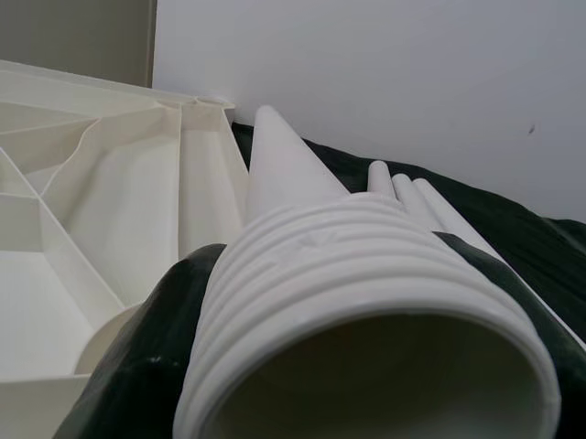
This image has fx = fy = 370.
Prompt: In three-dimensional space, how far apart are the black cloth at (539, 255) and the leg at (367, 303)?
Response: 35.9 centimeters.

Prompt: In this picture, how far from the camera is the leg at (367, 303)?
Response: 5.2 centimeters.

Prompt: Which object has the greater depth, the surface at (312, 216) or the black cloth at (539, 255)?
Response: The black cloth at (539, 255).

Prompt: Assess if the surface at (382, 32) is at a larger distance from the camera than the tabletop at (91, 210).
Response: Yep.

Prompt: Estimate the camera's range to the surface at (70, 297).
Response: 16.1 centimeters.

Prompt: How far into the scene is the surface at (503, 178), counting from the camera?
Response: 44.8 centimeters.

